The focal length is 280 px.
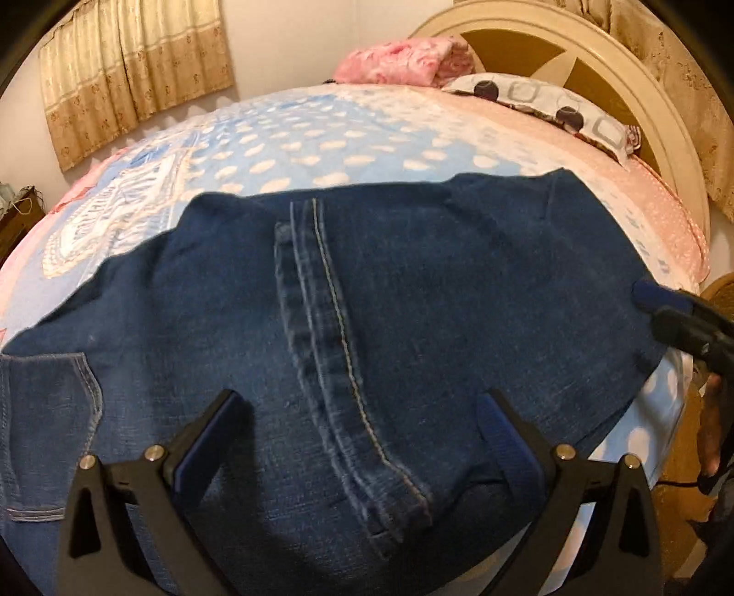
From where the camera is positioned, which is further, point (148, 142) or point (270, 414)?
point (148, 142)

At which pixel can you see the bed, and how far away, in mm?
(321, 147), 288 mm

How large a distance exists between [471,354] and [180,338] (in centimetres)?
13.3

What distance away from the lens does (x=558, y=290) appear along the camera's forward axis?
128mm

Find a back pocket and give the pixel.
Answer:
[46,436]

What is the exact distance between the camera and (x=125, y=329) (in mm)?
113

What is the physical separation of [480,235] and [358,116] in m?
0.399

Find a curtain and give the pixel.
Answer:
(133, 69)

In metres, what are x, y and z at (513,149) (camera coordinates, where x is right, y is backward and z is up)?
(0.221, -0.305, 0.234)

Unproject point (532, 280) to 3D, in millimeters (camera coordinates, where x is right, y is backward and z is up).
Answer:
(96, -132, 18)

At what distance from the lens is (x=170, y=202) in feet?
0.831

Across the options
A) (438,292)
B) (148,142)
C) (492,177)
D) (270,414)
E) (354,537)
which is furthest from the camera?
(148,142)

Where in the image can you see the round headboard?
(652,92)

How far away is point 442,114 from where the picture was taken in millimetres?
437

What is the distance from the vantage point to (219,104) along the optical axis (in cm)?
141.5

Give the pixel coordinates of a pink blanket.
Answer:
(404,60)

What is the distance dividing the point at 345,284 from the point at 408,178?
5.67 inches

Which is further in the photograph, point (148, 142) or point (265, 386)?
point (148, 142)

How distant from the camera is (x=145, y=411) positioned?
3.69 inches

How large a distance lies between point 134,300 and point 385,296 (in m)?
0.139

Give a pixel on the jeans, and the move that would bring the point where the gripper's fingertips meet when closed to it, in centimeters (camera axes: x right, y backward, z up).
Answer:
[367, 330], offset (0.4, 1.4, 2.8)

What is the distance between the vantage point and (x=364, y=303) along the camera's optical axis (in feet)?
0.403

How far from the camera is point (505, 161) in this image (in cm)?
26.4
